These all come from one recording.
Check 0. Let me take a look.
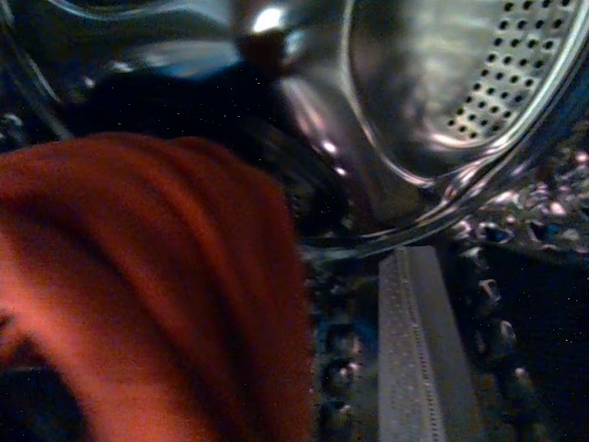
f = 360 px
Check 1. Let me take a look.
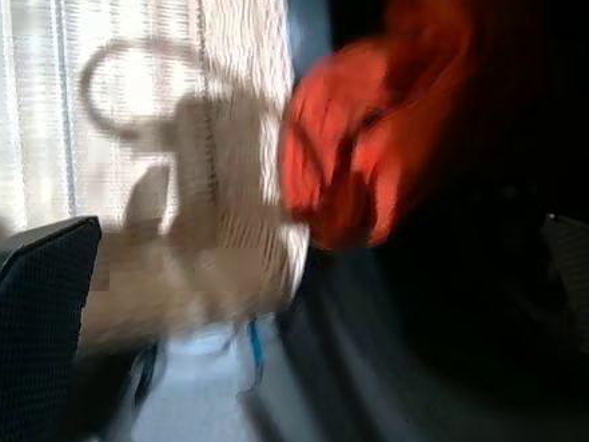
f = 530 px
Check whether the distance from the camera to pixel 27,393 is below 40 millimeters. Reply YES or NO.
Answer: NO
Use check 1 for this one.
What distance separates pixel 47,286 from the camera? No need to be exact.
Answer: 83 millimeters
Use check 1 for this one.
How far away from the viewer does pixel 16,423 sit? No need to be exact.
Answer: 73 millimeters
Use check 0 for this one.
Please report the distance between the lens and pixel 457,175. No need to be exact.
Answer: 367 millimeters
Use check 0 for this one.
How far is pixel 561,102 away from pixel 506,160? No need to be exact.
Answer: 63 millimeters
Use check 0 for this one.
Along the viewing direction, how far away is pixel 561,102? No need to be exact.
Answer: 305 millimeters
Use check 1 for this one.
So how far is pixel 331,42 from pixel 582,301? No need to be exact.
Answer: 259 millimeters
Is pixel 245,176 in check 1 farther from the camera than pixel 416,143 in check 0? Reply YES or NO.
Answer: NO
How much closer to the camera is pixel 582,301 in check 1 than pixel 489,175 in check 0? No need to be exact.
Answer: 252 millimeters
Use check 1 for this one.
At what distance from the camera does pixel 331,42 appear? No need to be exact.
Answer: 323 millimeters
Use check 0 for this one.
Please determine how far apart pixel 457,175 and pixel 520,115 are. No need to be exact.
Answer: 76 millimeters
